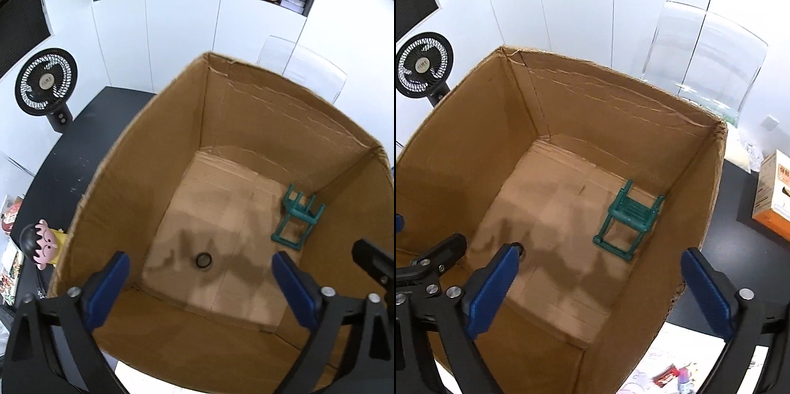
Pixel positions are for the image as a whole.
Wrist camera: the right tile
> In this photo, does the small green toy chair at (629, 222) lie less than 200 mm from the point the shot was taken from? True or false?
false
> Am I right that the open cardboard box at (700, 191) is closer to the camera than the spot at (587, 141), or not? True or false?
true
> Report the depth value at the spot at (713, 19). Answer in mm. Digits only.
568
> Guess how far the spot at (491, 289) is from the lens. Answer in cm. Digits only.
8.3
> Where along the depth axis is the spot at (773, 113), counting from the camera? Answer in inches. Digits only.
31.6
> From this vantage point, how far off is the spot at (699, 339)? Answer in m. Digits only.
0.280
